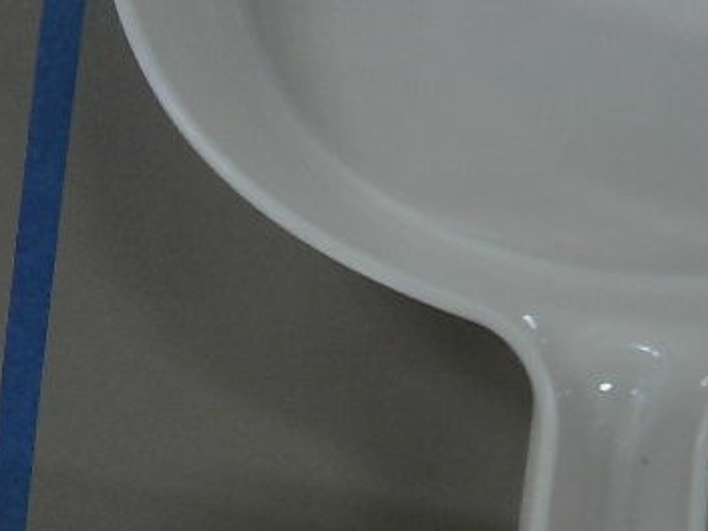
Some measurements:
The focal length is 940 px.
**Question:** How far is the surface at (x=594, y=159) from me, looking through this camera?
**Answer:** roughly 21.3 cm

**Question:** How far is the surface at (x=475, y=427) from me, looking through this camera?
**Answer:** roughly 22.2 cm

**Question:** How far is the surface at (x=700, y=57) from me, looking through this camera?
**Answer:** roughly 21.0 cm

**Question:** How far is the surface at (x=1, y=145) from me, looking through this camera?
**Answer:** roughly 24.0 cm

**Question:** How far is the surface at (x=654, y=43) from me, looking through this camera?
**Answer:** roughly 21.1 cm

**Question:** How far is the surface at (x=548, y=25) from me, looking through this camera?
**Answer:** roughly 21.5 cm

